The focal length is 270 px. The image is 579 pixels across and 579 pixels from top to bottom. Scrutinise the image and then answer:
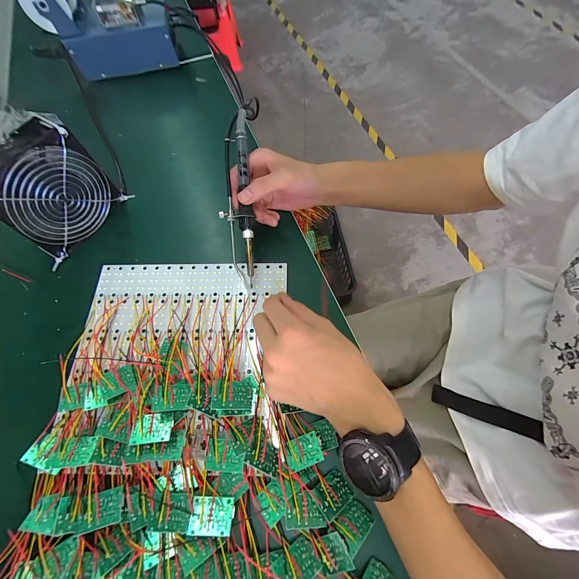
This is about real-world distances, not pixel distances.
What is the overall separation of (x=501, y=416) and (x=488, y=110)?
1.970 meters

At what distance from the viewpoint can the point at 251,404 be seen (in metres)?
0.263

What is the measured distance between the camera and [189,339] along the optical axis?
31.0 cm

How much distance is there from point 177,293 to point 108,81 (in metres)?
0.489

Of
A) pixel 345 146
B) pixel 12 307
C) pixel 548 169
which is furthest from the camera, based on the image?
pixel 345 146

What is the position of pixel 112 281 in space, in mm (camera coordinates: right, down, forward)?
(-225, -10, 350)

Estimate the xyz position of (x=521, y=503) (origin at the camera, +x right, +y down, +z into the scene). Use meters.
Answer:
(0.271, 0.251, 0.322)

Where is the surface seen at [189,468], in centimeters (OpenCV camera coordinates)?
(-9.4, 16.8, 25.8)

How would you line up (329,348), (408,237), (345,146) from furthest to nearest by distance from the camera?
(345,146), (408,237), (329,348)

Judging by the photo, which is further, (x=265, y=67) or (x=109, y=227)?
(x=265, y=67)

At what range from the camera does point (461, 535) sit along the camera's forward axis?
0.215 meters

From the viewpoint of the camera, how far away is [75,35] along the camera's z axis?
0.461 m

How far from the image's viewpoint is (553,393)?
11.03 inches

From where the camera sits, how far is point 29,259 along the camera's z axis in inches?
14.31

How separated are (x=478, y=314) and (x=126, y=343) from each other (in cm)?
47.9

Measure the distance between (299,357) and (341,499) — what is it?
0.447 feet

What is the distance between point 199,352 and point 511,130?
2.024 m

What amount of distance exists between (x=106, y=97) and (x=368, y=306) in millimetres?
969

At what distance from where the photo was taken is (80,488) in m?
0.248

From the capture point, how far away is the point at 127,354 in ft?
1.016

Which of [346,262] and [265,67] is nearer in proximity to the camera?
[346,262]

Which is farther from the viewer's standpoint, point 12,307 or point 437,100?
point 437,100

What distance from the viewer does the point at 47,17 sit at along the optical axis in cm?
43.7
